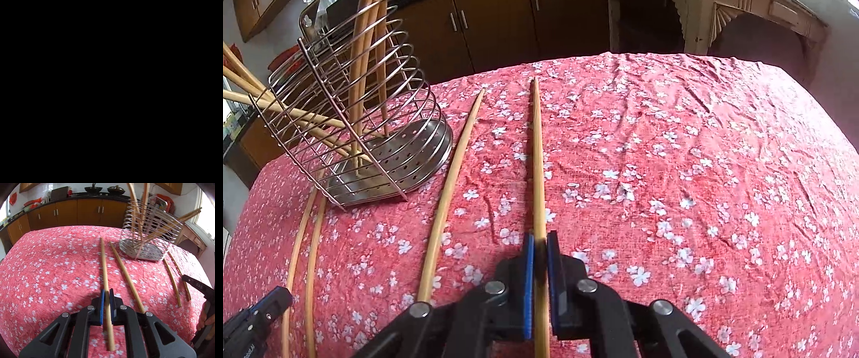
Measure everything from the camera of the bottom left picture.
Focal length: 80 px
Input: From the camera's point of view, which is nearer: the surface at (159, 264) or the surface at (90, 282)?
Output: the surface at (90, 282)
Input: How far away from the viewer does the worktop at (47, 263) sit?
Output: about 152 mm
Input: Estimate the camera's range to the surface at (119, 241).
Output: about 215 mm
Input: Roughly how far is the worktop at (47, 263) from the surface at (70, 324) in the actual scene?
Output: about 152 mm
Input: How do the surface at (121, 218) and the surface at (50, 329) compare, which is closer to the camera?
Output: the surface at (50, 329)
Input: How much distance separates the camera from the surface at (50, 229)?
Output: about 268 mm
Input: Work out how far the surface at (70, 324) is from the camera's viewpoint.
Output: about 60 mm
